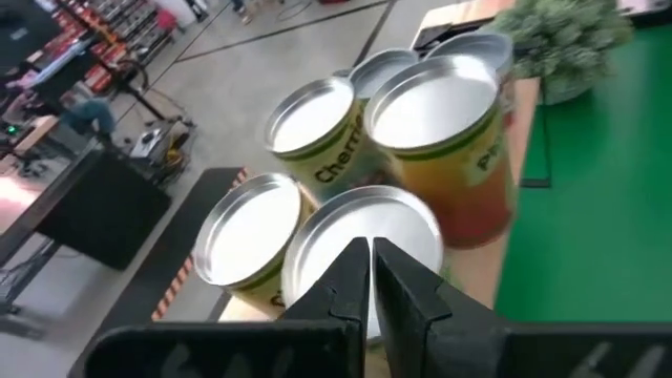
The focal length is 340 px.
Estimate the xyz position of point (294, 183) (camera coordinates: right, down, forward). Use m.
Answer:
(-0.024, -0.005, 0.181)

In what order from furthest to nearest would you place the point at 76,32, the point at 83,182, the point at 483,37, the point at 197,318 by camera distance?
the point at 76,32 > the point at 83,182 > the point at 197,318 > the point at 483,37

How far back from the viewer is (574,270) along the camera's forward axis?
12.31 inches

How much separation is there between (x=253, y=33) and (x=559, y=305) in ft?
14.054

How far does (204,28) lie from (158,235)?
3770 mm

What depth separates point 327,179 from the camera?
21.3 centimetres

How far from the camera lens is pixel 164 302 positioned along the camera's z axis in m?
1.774

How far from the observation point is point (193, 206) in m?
2.265

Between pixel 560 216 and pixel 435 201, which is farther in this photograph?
pixel 560 216

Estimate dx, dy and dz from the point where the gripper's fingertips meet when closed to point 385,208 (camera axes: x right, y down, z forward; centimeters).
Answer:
(0.9, -1.2, 2.9)

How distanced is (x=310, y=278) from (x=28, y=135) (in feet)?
9.351

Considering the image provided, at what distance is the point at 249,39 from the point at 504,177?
4219mm

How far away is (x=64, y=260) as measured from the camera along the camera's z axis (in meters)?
2.549

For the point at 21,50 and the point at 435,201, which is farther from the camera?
the point at 21,50

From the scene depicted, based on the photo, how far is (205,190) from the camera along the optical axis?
232.2cm

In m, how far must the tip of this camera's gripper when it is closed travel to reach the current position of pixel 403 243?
0.022

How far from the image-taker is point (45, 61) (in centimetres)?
254.5

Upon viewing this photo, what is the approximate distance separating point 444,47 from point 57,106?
322.3 cm

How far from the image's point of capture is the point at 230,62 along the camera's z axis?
12.209 ft

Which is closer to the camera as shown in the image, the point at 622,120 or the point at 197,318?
the point at 622,120

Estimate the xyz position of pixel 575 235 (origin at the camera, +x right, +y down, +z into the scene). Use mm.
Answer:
(232, 43, 329)

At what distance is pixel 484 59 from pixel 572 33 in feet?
0.592

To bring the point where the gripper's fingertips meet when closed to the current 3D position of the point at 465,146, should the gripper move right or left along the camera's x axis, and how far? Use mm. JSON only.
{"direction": "right", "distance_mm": 46}

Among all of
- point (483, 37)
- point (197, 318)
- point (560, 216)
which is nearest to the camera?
point (483, 37)

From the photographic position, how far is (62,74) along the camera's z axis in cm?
255.7

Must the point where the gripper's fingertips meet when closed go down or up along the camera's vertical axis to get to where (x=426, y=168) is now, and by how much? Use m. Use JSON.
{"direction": "up", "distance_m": 0.030}

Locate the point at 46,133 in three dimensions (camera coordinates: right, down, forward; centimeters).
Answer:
(-198.2, -39.5, 228.1)
